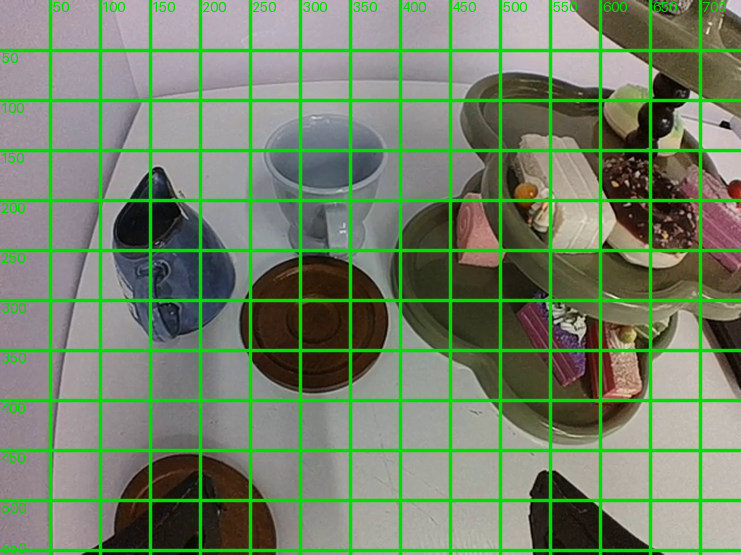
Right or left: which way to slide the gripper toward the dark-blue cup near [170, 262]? left
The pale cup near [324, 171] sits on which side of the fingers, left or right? left
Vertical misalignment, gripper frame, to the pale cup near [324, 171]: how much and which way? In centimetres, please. up by 3.2 centimetres
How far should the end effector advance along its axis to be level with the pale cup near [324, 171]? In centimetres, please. around 27.2 centimetres
